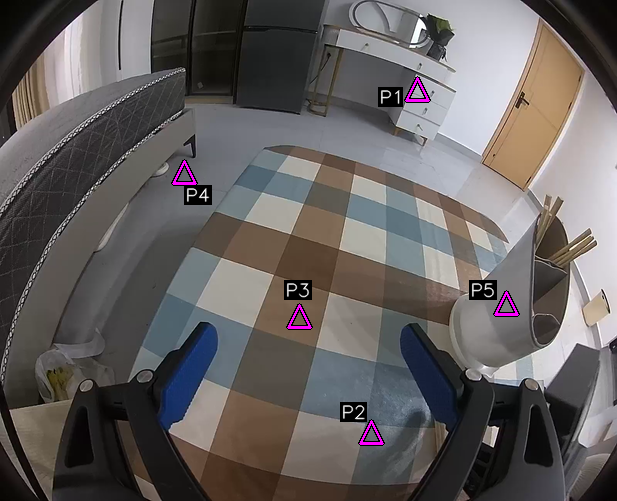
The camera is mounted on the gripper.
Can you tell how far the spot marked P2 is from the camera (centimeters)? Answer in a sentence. Measured from the camera, the spot marked P2 is 17 cm away.
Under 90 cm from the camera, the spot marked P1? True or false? false
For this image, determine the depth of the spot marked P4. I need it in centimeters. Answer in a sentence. From the lens, the spot marked P4 is about 88 cm away.
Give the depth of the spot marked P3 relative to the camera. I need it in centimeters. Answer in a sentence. The distance between the camera and the spot marked P3 comes out to 23 cm.
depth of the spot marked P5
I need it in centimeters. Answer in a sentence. Along the camera's viewing axis, the spot marked P5 is 16 cm out.
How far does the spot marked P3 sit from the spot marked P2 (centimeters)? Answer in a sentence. The distance separating the spot marked P2 and the spot marked P3 is roughly 14 cm.
